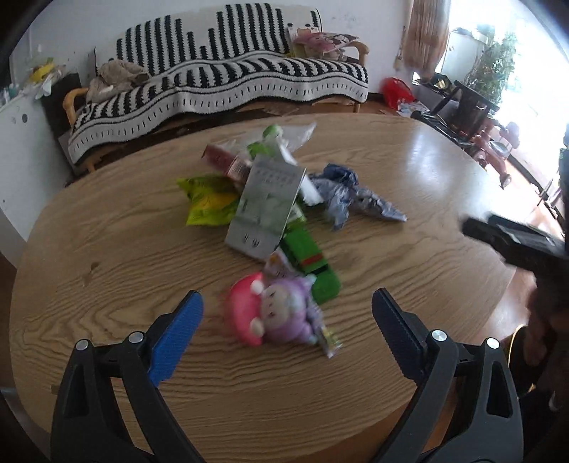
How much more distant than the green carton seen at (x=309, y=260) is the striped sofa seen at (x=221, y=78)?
Around 22.3 inches, I think.
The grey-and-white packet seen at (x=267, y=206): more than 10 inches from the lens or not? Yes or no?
No
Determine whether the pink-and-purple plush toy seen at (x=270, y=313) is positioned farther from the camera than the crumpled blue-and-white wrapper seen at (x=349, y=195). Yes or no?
No
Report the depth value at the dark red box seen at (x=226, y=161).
That's 8.3 inches.
